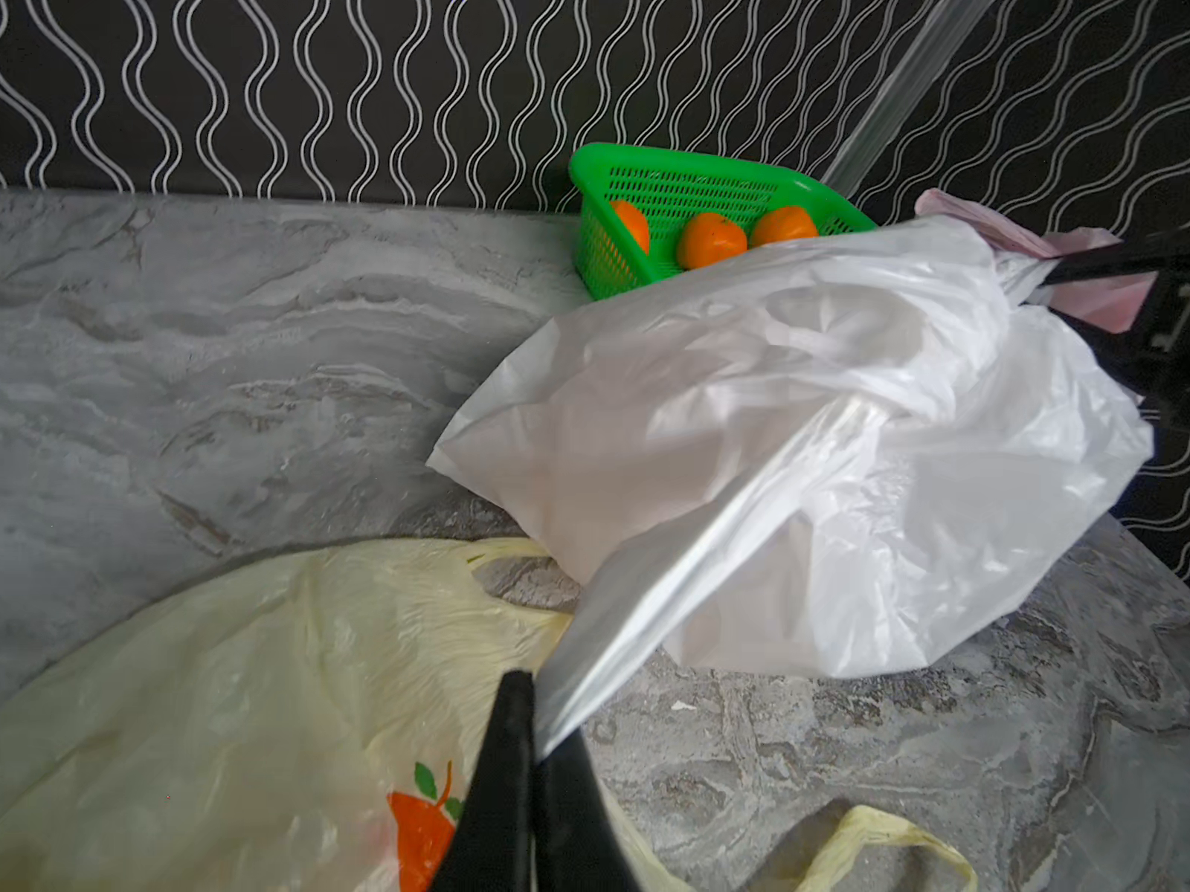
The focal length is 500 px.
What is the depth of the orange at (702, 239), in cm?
51.5
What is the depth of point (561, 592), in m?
0.30
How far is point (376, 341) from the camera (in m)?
0.39
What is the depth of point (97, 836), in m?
0.18
